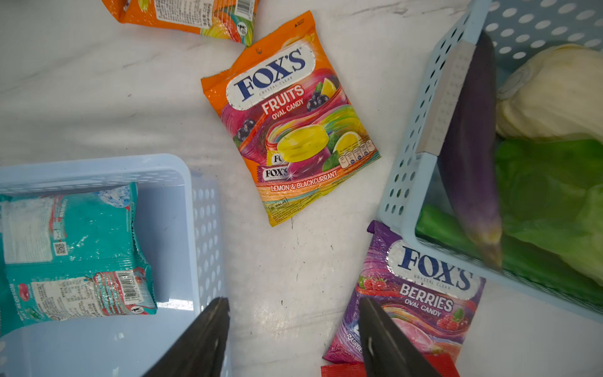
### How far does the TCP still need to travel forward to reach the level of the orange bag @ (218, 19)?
The orange bag @ (218, 19): 7.8 inches.

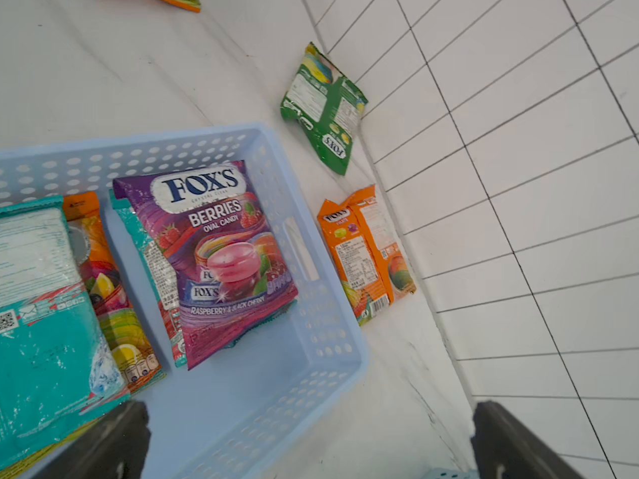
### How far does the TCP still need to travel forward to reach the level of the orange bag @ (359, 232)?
The orange bag @ (359, 232): 13.7 inches.

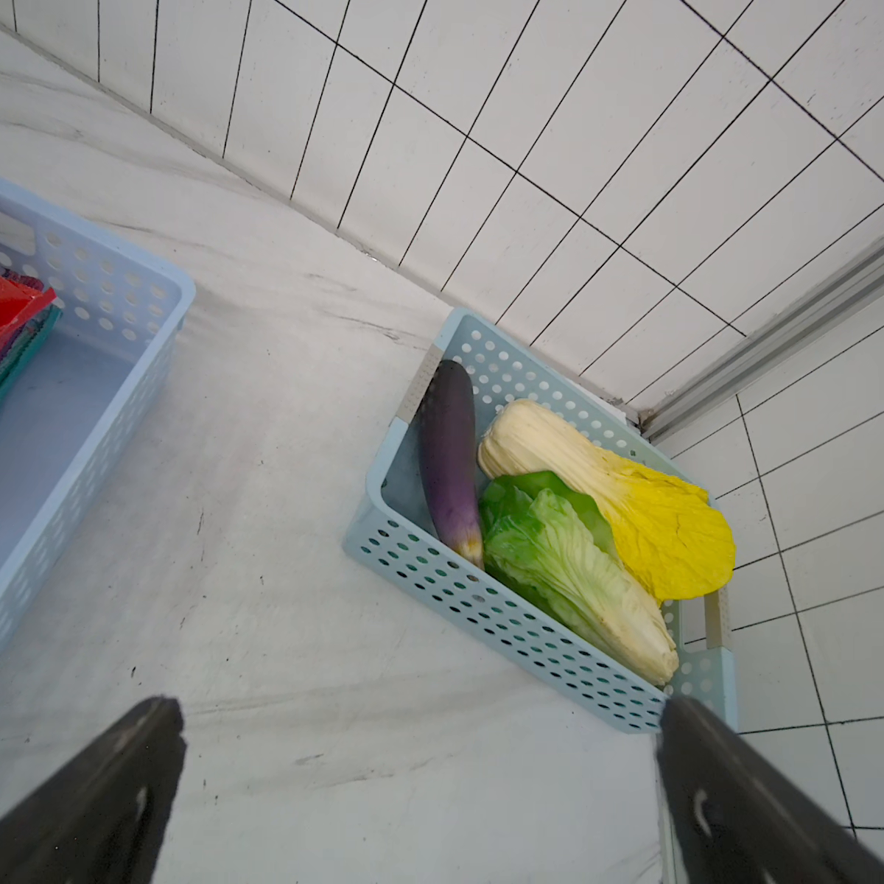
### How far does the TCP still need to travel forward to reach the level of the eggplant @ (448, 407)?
The eggplant @ (448, 407): 12.1 inches.

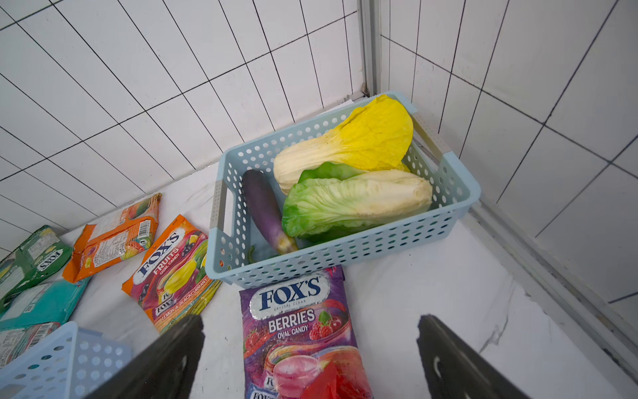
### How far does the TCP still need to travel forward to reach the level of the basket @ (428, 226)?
The basket @ (428, 226): 5.5 inches.

